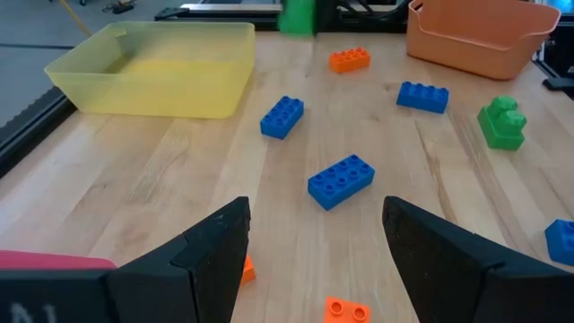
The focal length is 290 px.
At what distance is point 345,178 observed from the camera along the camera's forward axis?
289mm

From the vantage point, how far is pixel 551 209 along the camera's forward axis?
28.1 cm

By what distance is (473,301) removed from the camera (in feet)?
0.20

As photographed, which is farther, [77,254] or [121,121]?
[121,121]

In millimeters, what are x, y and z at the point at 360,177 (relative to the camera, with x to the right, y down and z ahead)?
(72, 12, 294)

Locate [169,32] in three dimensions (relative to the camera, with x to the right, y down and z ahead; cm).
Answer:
(-20.5, -22.7, 49.6)

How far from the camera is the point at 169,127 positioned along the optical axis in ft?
1.28

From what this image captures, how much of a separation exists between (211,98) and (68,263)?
0.25m

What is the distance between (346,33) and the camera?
59.7 centimetres

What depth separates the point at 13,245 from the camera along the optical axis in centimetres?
27.0

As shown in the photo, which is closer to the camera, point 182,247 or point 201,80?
point 182,247

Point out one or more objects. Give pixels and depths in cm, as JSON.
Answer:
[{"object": "blue block", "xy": [341, 180], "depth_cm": 29.1}]

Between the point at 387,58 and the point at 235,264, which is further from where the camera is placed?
the point at 387,58

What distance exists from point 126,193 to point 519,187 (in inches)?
16.48

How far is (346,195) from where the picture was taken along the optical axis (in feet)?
0.96

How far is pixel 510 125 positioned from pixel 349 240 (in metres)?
0.23

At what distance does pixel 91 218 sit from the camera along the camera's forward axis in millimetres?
290

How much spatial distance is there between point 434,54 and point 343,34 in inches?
7.55
